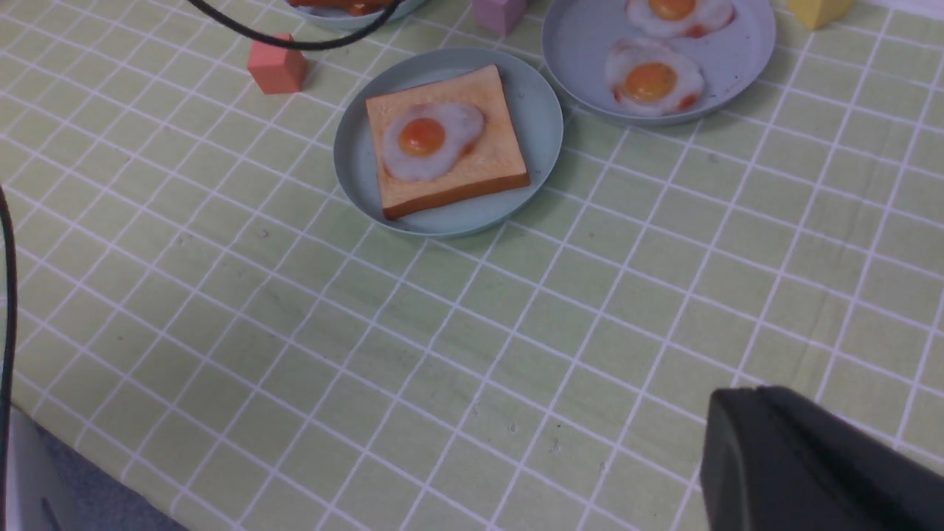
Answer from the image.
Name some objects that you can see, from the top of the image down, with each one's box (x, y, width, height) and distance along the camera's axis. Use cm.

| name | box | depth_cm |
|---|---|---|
| gray plate | [542, 0, 234, 127] | 58.1 |
| red block | [247, 34, 60, 60] | 58.1 |
| fried egg | [605, 38, 99, 79] | 54.0 |
| gray plate | [333, 48, 230, 189] | 54.9 |
| slice of bread | [367, 65, 163, 155] | 51.3 |
| fried egg | [382, 103, 103, 78] | 52.4 |

